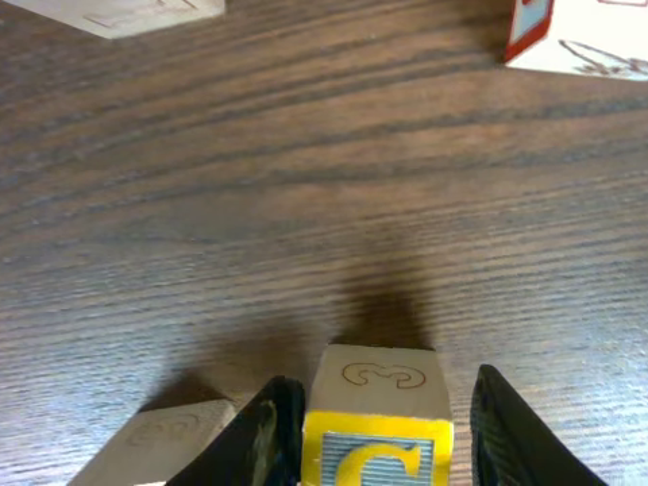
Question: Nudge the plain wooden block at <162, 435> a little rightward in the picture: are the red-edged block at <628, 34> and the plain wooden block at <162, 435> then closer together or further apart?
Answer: closer together

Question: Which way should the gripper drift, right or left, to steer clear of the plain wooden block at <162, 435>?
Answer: right

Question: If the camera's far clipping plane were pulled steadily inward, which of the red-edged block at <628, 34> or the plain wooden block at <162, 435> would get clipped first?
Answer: the plain wooden block

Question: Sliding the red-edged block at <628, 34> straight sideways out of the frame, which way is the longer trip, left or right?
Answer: left

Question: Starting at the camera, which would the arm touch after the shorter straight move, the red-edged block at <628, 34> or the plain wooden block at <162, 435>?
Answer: the red-edged block

